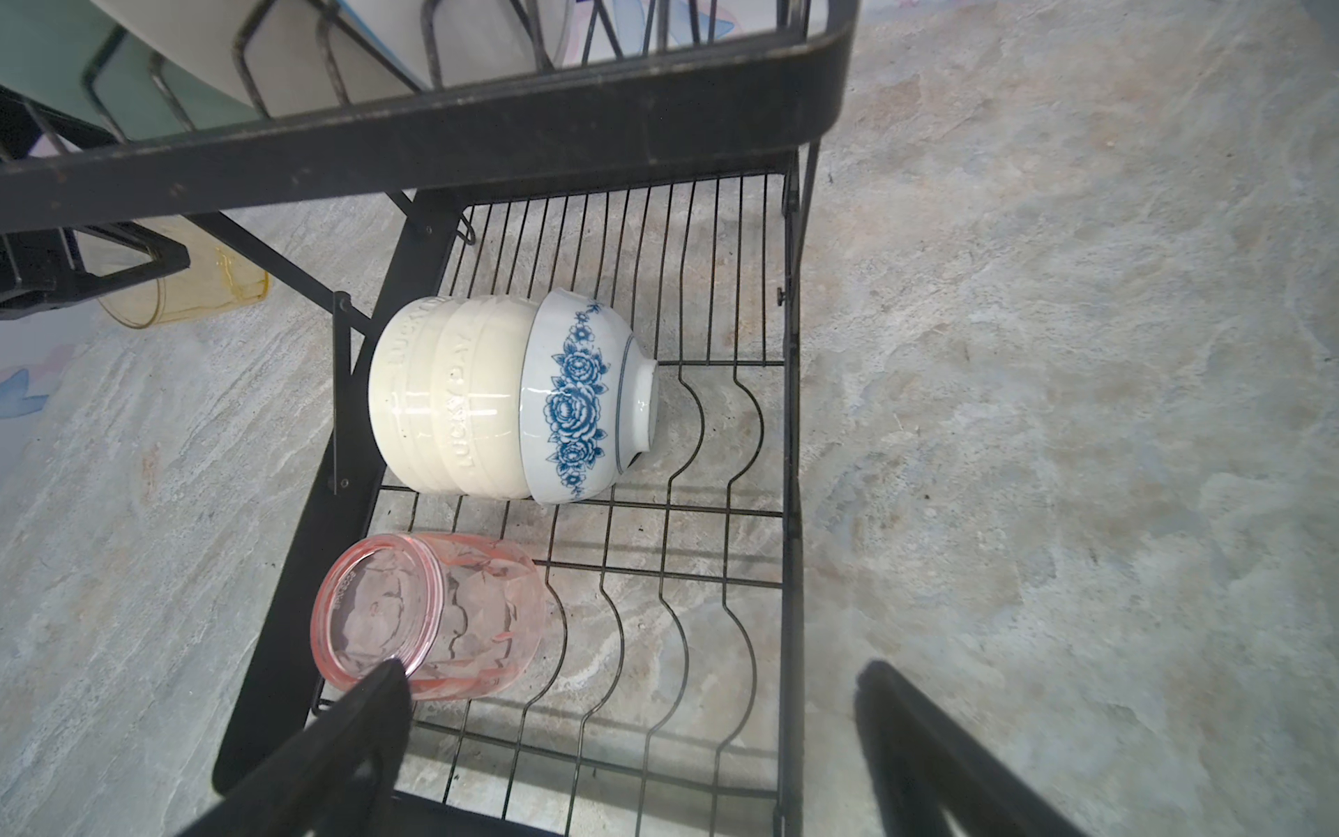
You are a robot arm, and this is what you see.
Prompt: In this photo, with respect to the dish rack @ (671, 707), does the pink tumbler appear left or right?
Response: Left

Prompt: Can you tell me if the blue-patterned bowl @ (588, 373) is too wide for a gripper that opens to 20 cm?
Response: No

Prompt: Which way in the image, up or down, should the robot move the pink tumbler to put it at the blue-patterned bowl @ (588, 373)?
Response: Up

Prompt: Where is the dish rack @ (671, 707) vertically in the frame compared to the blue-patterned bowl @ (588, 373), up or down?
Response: Down

